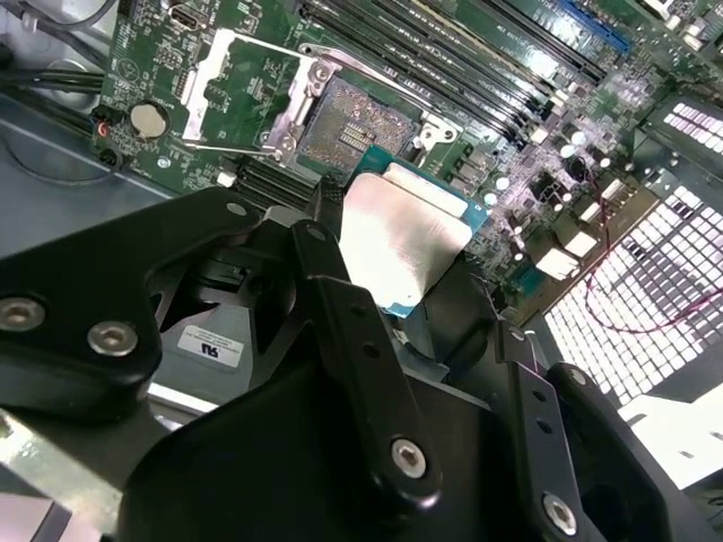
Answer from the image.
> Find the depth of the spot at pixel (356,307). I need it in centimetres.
Somewhere near 8.6 centimetres.
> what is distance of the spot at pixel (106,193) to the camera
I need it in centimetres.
It's about 26.3 centimetres away.
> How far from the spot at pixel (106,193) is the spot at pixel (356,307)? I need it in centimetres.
About 23.7 centimetres.
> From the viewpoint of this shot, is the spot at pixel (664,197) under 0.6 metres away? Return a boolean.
True
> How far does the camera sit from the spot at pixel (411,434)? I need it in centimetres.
It's roughly 6.5 centimetres from the lens.
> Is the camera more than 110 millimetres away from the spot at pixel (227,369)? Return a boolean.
True
